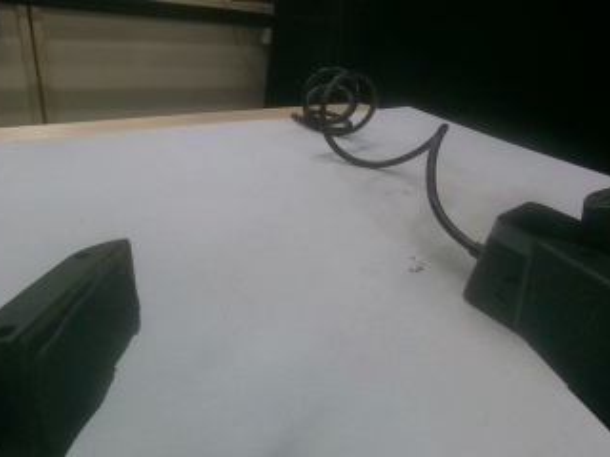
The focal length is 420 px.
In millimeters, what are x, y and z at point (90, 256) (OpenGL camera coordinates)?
(-40, -5, -74)

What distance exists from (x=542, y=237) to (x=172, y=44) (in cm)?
148.8

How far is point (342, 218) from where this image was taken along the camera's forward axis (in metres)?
0.33

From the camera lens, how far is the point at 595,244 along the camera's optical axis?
228 millimetres

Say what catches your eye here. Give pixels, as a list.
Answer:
- cable [431,181]

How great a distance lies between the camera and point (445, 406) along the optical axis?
192 mm

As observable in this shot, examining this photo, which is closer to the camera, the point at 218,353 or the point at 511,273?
the point at 218,353

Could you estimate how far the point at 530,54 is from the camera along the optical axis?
0.77 metres

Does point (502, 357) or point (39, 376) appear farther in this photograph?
point (502, 357)

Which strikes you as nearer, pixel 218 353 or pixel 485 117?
pixel 218 353

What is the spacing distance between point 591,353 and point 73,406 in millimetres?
90

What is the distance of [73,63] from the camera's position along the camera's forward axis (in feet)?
4.15

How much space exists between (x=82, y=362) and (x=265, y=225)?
23.9cm

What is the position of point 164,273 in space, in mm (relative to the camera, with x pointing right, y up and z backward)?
(-81, -26, -235)

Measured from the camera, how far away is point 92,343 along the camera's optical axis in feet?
0.22

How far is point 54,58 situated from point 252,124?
1098mm

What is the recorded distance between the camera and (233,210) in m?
0.31

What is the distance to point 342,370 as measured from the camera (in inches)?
7.83
